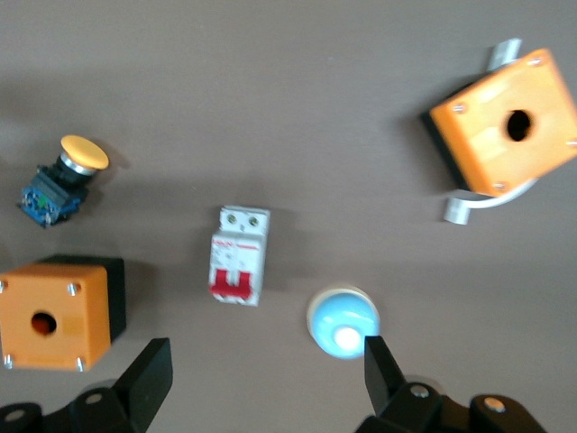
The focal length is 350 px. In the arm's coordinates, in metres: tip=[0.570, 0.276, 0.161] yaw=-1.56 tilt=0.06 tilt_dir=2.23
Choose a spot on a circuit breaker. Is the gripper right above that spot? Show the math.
Circuit breaker: at (239, 244)
Spot straight below the gripper: (286, 254)
Offset right in the picture ≈ -0.032 m
Offset up in the picture ≈ 0.025 m
Picture right, in the arm's axes = (cos(yaw), sin(yaw)) = (cos(-1.56), sin(-1.56)) = (0.011, -1.000)
Picture up, in the arm's axes = (-sin(yaw), cos(yaw)) = (1.000, 0.011)
Move = offset right * picture right + offset up * picture up = -0.032 * (0.011, -1.000) + 0.025 * (1.000, 0.011) = (0.025, 0.032) m
New position = tip + move = (0.570, 0.276) + (0.025, 0.032) = (0.595, 0.308) m
Distance to move = sqrt(0.025^2 + 0.032^2) = 0.041 m
Lined up (within 0.02 m)? 0.041 >= 0.02, so no
